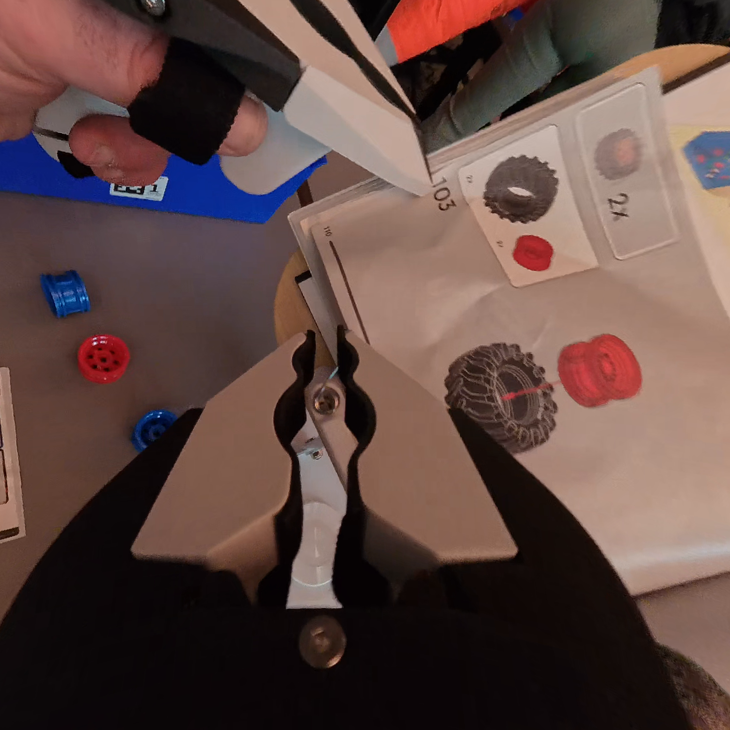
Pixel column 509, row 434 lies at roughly 0.146 m from the camera.
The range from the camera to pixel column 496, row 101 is 1.230 m.
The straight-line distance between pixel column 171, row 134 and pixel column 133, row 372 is 0.210 m.
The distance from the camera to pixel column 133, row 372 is 0.272 m.
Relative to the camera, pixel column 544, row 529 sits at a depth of 0.071 m.
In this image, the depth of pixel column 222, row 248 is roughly 0.359 m.
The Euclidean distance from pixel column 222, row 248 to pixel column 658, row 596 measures 0.371 m.
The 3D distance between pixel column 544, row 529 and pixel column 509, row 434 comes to 0.078 m.
